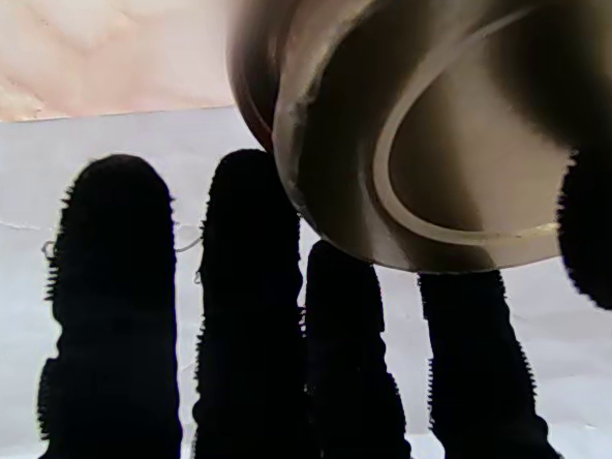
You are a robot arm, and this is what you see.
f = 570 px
Pixel (17, 265) has a depth from the camera of 38 cm.
The camera sees pixel (332, 213) at a depth of 10 cm.
The direct distance between pixel (597, 353) and pixel (394, 112) works out to 30 cm.
As far as I can tell, pixel (394, 112) is 8 cm from the camera.
The depth of pixel (606, 358) is 32 cm.
